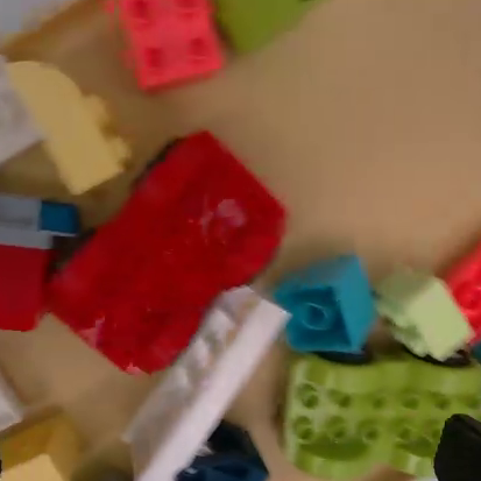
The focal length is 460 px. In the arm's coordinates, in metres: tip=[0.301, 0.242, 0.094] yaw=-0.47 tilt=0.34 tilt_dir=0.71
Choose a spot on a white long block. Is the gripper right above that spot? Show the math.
White long block: pixel (204, 397)
Spot straight below the gripper: (189, 331)
Error right in the picture ≈ 0.005 m
Error up in the picture ≈ -0.028 m
Picture right, in the arm's axes = (cos(yaw), sin(yaw)) = (cos(-0.47), sin(-0.47)) = (0.892, -0.453)
Picture up, in the arm's axes = (-sin(yaw), cos(yaw)) = (0.453, 0.892)
Move = error right × picture right + error up × picture up = 0.005 × (0.892, -0.453) + (-0.028) × (0.453, 0.892) = (-0.008, -0.027) m
New position = tip + move = (0.301, 0.242) + (-0.008, -0.027) = (0.293, 0.215) m
Distance to move = √((-0.008)² + (-0.027)²) = 0.028 m
Lined up (within 0.02 m)? 0.028 ≥ 0.02, so no
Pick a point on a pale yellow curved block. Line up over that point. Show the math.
Pale yellow curved block: pixel (75, 125)
Spot straight below the gripper: (189, 331)
Error right in the picture ≈ -0.040 m
Error up in the picture ≈ 0.079 m
Picture right, in the arm's axes = (cos(yaw), sin(yaw)) = (cos(-0.47), sin(-0.47)) = (0.892, -0.453)
Picture up, in the arm's axes = (-sin(yaw), cos(yaw)) = (0.453, 0.892)
Move = error right × picture right + error up × picture up = -0.040 × (0.892, -0.453) + 0.079 × (0.453, 0.892) = (0.000, 0.089) m
New position = tip + move = (0.301, 0.242) + (0.000, 0.089) = (0.301, 0.331) m
Distance to move = √(0.000² + 0.089²) = 0.089 m
Lined up to begin with (within 0.02 m)? 0.089 ≥ 0.02, so no
